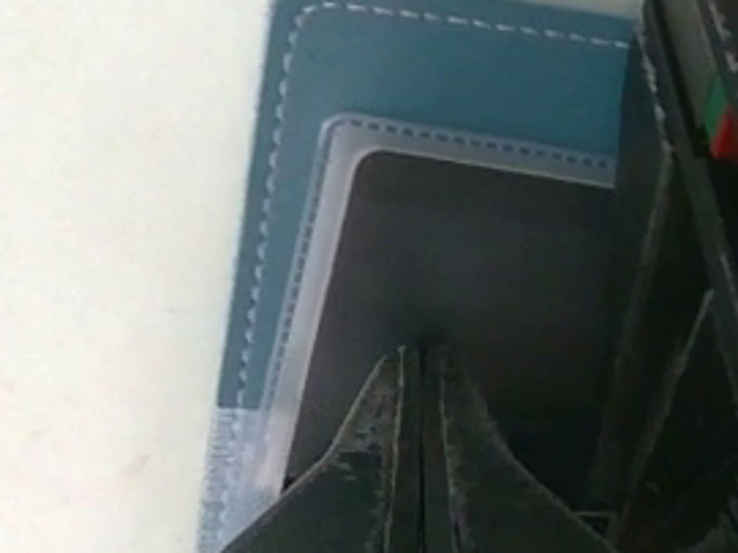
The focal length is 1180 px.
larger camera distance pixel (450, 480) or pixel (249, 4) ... Pixel (249, 4)
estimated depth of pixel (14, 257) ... 14.6cm
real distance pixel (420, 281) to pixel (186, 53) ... 4.0cm
